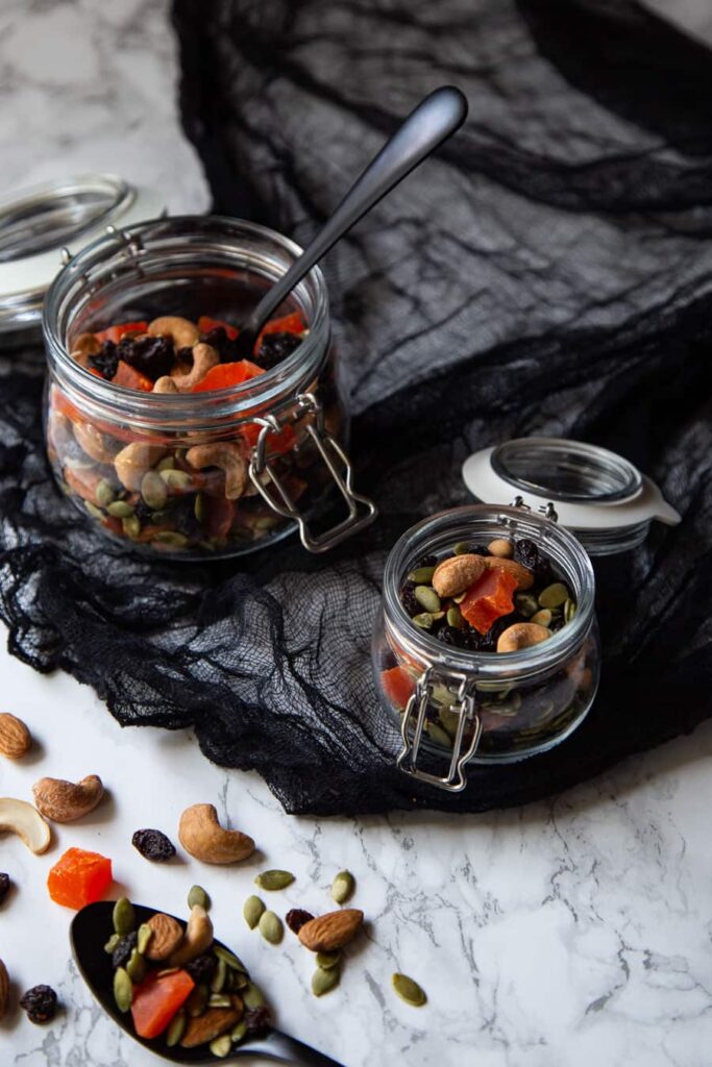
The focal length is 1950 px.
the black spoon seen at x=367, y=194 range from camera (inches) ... 27.8
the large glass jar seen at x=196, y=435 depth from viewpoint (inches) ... 27.8
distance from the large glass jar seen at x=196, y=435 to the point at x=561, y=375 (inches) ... 7.0
